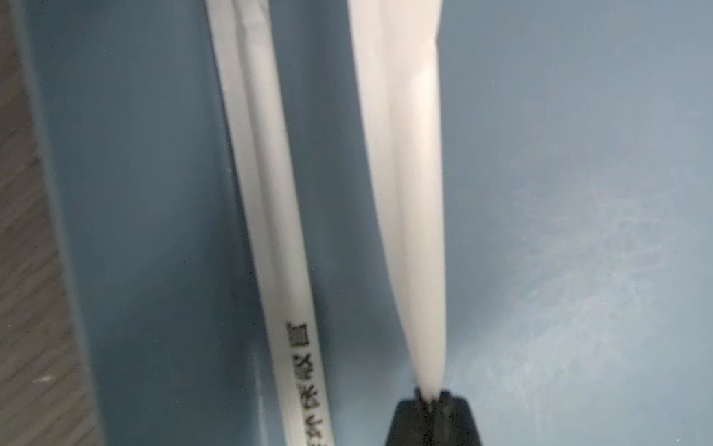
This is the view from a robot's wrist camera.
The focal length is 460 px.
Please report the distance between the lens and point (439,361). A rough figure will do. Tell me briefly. Its depth is about 9 cm.
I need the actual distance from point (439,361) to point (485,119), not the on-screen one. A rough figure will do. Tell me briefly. It's about 5 cm.
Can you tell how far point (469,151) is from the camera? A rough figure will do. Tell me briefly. 10 cm from the camera.
